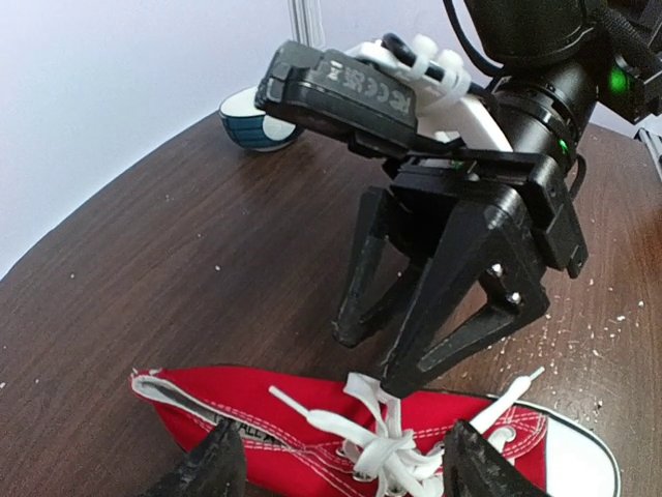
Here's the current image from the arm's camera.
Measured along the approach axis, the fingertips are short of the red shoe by three centimetres.
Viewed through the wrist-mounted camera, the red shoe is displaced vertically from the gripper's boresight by five centimetres down.
